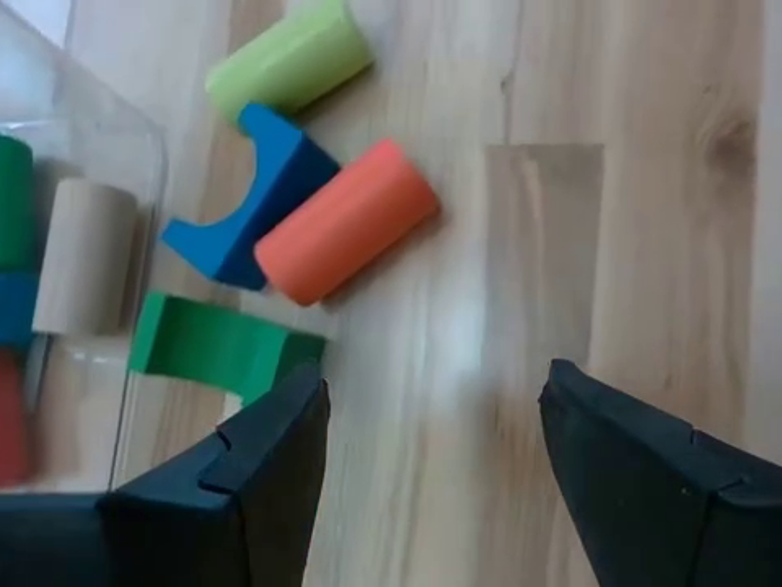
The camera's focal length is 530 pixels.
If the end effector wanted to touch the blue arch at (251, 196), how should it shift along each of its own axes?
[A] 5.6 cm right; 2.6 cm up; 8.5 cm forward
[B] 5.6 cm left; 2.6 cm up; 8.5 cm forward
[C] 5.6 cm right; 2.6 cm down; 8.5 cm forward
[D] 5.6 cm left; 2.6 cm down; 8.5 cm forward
[B]
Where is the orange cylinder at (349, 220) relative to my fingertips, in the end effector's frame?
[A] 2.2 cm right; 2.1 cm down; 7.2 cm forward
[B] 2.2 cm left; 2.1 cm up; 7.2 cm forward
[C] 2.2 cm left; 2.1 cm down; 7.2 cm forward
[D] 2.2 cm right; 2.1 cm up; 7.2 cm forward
[B]
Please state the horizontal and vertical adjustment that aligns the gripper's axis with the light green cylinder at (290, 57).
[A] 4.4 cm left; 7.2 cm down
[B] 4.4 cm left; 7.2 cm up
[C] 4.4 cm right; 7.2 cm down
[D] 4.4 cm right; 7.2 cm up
[B]
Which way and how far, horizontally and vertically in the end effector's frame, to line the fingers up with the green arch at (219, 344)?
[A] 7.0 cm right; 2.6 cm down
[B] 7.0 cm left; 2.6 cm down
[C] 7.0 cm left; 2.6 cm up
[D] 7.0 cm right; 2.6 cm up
[B]
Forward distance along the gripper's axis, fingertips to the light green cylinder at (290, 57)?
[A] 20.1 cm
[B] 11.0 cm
[B]
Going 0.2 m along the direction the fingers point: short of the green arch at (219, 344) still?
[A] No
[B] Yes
[A]
